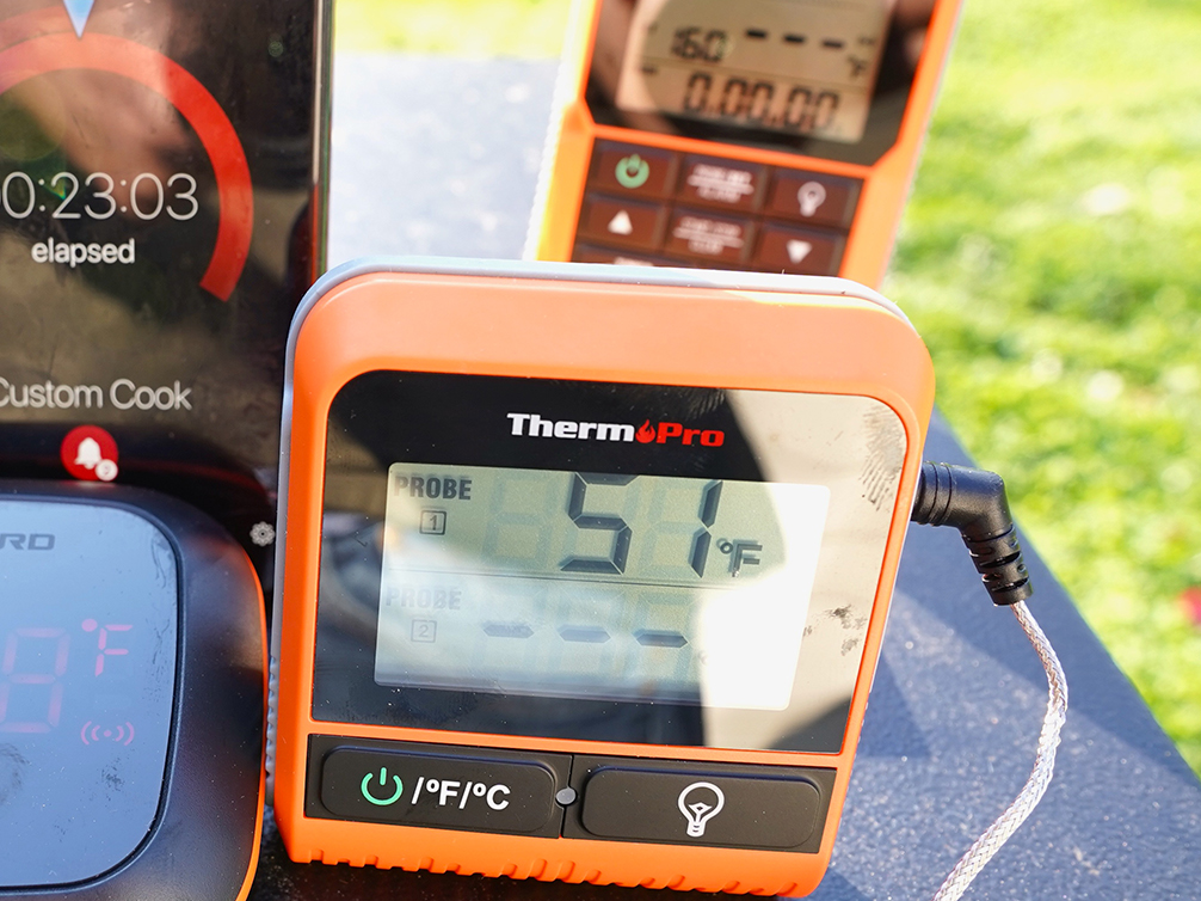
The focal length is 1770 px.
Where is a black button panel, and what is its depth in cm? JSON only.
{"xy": [566, 792], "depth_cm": 23.1}
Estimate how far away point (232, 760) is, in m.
0.229
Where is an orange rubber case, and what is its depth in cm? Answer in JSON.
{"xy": [592, 353], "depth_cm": 20.8}
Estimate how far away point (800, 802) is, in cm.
23.0
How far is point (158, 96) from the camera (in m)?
0.263
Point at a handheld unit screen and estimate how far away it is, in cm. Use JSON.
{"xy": [597, 561], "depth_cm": 22.2}
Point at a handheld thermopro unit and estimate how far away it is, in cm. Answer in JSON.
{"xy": [585, 568], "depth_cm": 22.3}
